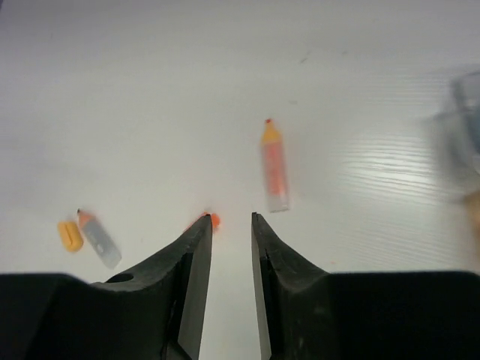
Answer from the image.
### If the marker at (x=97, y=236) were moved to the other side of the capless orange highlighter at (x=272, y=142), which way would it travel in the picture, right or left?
right

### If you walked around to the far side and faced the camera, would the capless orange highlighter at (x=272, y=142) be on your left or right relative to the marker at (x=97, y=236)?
left

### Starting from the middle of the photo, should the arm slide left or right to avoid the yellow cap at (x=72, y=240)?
right

